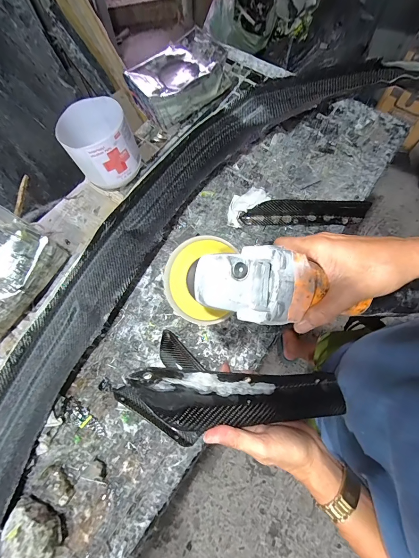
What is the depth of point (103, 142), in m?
0.620
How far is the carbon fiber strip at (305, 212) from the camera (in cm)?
67.0
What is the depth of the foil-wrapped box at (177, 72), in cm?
75.9
